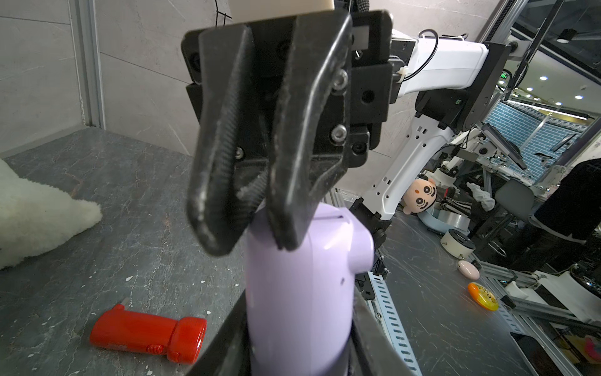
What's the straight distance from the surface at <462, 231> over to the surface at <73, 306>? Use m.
1.039
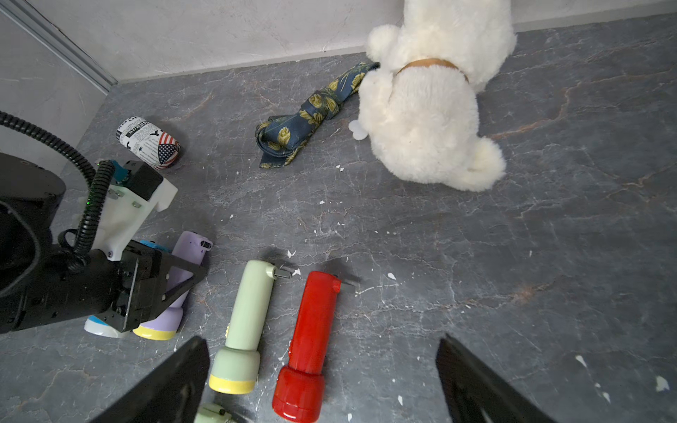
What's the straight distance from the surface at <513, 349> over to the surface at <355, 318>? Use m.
0.141
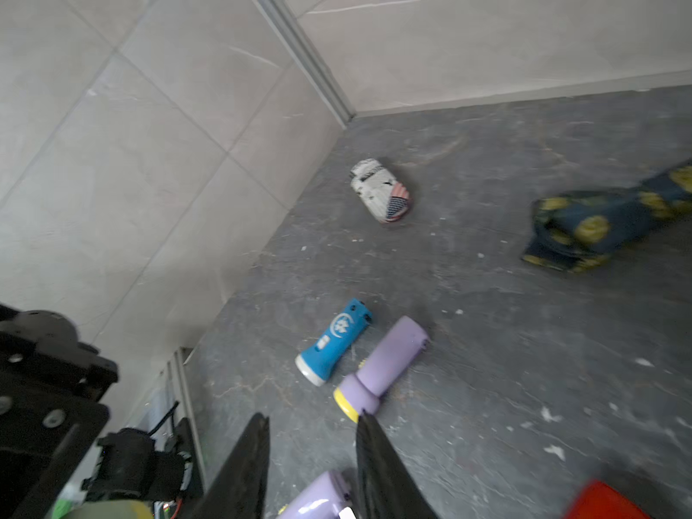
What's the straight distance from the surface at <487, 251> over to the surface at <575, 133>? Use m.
0.157
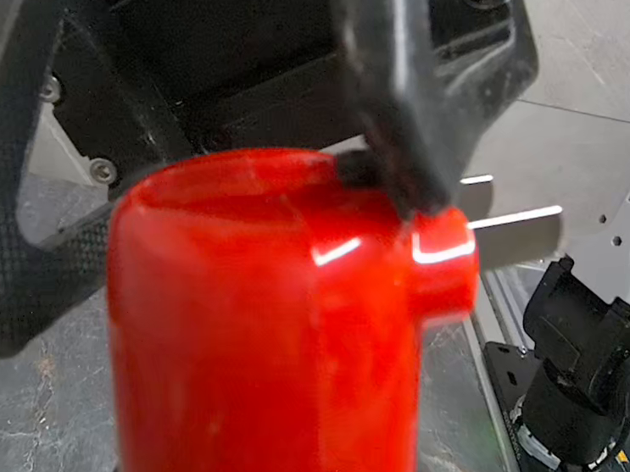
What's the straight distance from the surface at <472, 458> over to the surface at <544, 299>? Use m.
0.139
